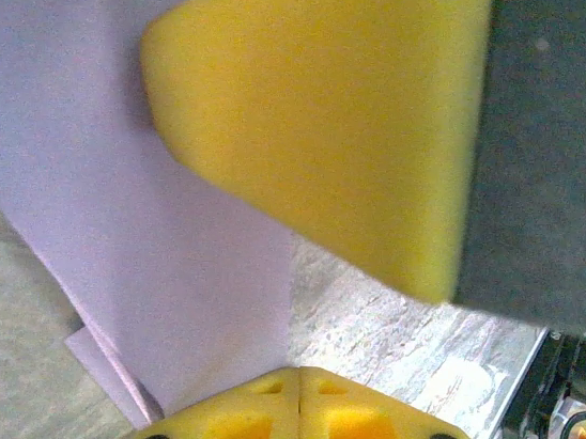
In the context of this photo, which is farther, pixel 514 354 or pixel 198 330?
pixel 514 354

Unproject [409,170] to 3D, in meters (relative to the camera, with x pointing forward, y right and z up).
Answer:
(0.032, 0.009, 0.004)

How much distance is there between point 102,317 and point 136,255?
1.0 centimetres

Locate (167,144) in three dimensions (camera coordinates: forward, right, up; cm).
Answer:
(5.2, -1.6, 0.9)

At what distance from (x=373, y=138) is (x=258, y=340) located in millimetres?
61

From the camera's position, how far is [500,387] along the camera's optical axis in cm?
23.2

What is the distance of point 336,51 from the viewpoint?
0.107ft

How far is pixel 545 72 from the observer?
28 millimetres

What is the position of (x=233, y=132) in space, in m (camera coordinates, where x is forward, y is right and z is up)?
(0.043, -0.006, 0.009)

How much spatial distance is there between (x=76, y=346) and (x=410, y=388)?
117 mm

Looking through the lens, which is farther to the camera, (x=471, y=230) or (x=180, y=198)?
(x=180, y=198)

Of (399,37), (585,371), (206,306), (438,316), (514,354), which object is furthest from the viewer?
(585,371)

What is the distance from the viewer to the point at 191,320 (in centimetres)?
7.1

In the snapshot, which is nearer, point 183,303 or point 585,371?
point 183,303

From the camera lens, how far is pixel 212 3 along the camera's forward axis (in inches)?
1.52

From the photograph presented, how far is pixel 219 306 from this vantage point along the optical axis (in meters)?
0.075

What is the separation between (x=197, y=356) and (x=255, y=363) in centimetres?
1.5

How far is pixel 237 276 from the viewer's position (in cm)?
7.7

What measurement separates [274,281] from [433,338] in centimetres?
8.9

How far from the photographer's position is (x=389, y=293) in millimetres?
119

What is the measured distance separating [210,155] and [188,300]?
0.032 metres

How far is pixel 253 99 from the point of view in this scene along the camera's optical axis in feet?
0.130

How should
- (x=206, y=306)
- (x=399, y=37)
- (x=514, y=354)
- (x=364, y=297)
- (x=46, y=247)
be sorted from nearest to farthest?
(x=399, y=37), (x=46, y=247), (x=206, y=306), (x=364, y=297), (x=514, y=354)
